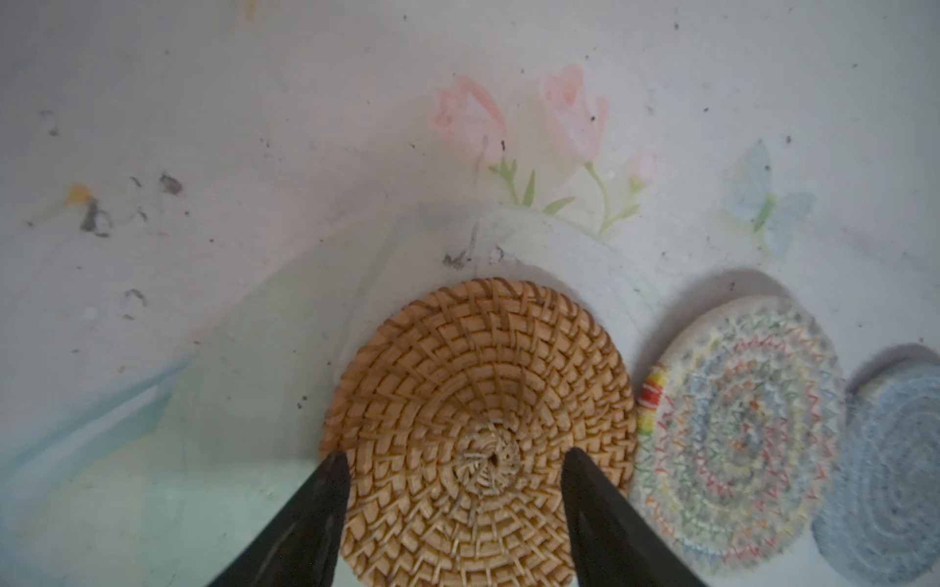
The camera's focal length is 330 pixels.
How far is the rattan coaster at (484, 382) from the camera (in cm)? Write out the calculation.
Actual size ≈ 10.6 cm
Opposite edges: (324, 432), (635, 432)
Size in the image = 635 − 324 = 311 px
Depth = focal length × actual size ÷ size in the image = 330 × 10.6 ÷ 311 = 11.2 cm
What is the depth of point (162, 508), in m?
0.093
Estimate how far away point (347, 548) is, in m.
0.101
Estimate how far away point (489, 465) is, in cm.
10.9
